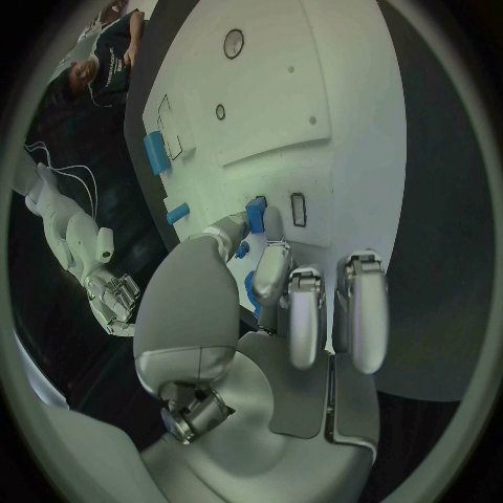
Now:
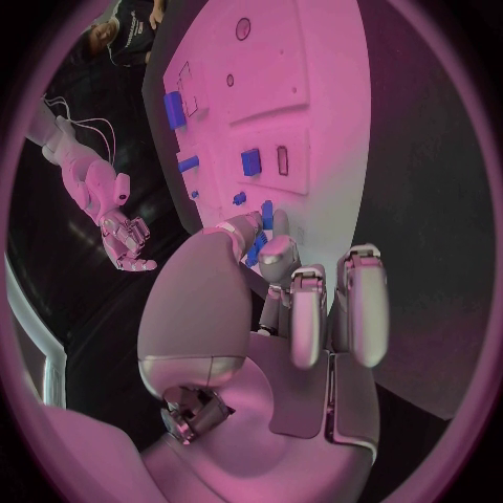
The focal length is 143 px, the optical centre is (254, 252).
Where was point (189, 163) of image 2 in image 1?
[179, 213]
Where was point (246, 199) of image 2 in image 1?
[250, 249]
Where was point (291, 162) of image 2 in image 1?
[310, 212]
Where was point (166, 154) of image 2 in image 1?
[154, 202]
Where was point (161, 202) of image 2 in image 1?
[153, 245]
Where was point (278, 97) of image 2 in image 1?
[289, 130]
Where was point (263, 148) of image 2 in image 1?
[271, 195]
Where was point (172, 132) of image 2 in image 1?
[157, 178]
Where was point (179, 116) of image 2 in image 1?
[162, 160]
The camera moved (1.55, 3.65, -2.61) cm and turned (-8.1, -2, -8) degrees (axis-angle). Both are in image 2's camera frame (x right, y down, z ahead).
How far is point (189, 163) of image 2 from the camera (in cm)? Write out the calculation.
Match in image 1: (179, 213)
Lens distortion: too large to triangulate
Depth by eye ≈ 22.2 cm
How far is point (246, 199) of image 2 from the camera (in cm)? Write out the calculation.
Match in image 1: (250, 249)
Lens distortion: too large to triangulate
Depth by eye ≈ 21.3 cm
